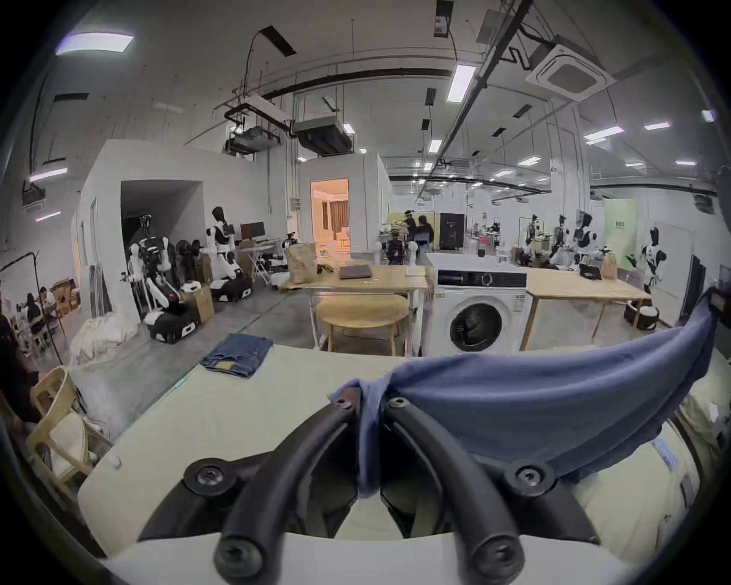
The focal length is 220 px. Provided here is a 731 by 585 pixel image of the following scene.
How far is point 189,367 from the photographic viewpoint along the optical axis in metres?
1.516

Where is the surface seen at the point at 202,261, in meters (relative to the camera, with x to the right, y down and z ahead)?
(-3.374, -0.649, 3.639)

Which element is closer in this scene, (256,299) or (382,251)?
(382,251)

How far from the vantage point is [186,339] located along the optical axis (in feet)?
6.363

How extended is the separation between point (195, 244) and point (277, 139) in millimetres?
3453

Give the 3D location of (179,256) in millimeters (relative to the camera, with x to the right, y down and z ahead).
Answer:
(-3768, -744, 3296)

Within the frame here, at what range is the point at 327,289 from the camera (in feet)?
4.415

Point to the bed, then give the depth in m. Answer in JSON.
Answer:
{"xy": [245, 398], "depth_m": 0.597}

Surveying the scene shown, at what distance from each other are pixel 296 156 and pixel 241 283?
436.7 cm

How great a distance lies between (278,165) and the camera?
4945 mm

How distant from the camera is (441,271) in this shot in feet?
3.728

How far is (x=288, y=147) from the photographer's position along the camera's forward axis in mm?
4888

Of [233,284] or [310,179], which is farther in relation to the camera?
[310,179]

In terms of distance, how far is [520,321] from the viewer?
1.144 m

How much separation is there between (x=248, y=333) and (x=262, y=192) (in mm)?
4676

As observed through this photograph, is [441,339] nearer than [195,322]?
Yes

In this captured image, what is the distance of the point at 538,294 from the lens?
1031 millimetres

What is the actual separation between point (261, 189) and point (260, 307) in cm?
405.5
